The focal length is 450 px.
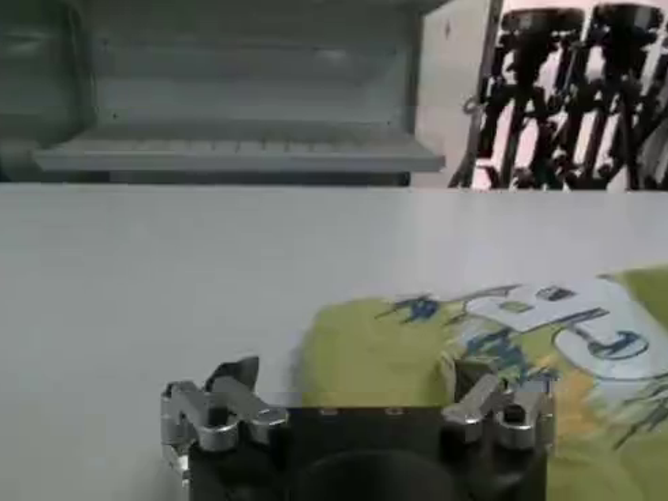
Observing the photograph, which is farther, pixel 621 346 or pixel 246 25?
pixel 246 25

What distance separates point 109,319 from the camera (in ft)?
0.960

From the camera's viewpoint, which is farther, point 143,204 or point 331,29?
point 331,29

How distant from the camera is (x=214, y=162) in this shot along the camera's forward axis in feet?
3.256

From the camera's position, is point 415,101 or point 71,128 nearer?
point 71,128

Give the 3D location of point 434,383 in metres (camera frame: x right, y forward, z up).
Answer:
(0.049, 0.220, -0.065)

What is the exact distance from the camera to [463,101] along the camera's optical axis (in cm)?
136.0

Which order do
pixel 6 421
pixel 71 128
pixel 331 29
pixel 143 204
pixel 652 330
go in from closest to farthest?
pixel 6 421
pixel 652 330
pixel 143 204
pixel 71 128
pixel 331 29

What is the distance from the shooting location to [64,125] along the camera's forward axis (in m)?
1.101

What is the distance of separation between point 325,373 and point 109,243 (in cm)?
27.1

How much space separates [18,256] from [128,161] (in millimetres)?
660

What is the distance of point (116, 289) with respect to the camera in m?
0.328

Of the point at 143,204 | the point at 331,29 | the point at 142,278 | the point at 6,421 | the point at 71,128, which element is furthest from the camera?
the point at 331,29

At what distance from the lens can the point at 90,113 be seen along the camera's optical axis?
1235 millimetres

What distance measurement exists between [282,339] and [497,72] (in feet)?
3.933

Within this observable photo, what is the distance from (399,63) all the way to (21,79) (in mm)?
947

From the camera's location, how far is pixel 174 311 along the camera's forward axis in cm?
30.5

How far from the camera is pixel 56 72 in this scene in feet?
3.558

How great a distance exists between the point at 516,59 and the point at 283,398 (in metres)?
1.195

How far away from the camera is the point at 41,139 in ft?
3.286

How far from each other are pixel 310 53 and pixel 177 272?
108.0 cm

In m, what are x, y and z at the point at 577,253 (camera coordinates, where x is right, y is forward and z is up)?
(0.233, 0.432, -0.003)

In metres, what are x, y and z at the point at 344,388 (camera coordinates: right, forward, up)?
(0.005, 0.222, -0.069)
